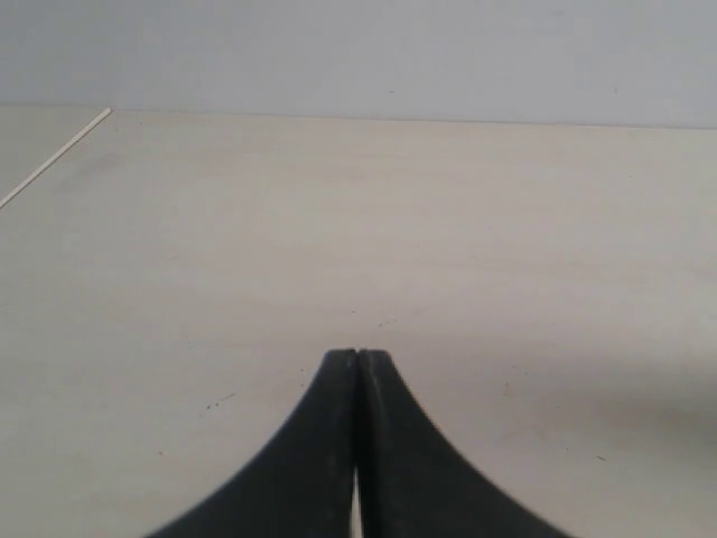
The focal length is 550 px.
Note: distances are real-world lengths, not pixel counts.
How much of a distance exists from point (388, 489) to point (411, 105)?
0.616m

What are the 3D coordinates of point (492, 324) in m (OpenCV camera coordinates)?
(0.094, 0.055, 0.382)

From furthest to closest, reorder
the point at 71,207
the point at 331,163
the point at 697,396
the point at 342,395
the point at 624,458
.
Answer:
the point at 331,163
the point at 71,207
the point at 697,396
the point at 624,458
the point at 342,395

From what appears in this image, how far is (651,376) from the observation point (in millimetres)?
346

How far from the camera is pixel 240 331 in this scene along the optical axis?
377 millimetres

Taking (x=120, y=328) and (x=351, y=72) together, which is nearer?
(x=120, y=328)

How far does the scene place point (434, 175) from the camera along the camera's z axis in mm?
555

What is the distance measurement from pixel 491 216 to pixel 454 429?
0.230 meters

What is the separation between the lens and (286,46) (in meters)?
0.619

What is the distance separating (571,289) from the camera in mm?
412

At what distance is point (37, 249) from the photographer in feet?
1.486

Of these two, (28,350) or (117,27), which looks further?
(117,27)

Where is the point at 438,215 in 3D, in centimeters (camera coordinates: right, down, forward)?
(7.4, -2.5, 49.4)

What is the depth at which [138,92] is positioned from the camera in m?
0.672

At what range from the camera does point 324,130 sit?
642mm

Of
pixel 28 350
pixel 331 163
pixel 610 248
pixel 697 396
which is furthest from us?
pixel 331 163

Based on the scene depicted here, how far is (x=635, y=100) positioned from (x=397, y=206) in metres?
0.324

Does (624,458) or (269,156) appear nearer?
(624,458)

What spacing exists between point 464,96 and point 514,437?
16.97 inches

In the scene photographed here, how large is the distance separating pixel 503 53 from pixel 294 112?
0.249 m

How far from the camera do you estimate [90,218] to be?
491mm

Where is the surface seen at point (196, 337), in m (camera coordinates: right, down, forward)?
(-0.108, 0.063, 0.372)
